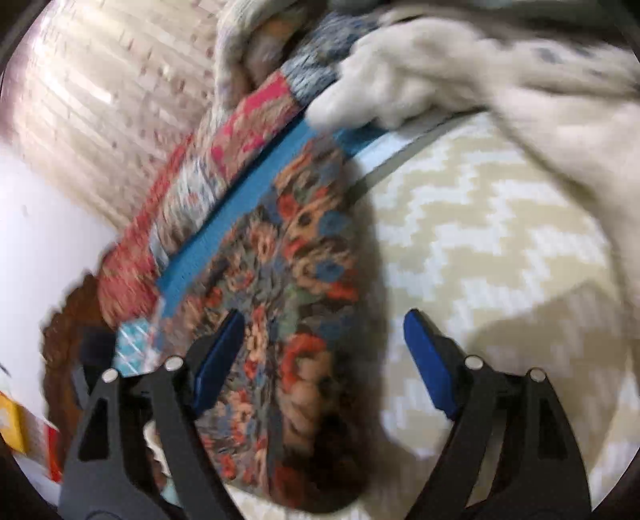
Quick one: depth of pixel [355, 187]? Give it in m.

around 0.172 metres

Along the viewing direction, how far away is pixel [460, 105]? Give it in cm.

around 12.1 centimetres

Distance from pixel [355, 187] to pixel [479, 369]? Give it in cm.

around 14.3 centimetres

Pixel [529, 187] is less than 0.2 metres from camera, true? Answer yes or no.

yes

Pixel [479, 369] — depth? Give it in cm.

around 6.1 centimetres

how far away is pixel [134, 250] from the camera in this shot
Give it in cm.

around 83.5 centimetres

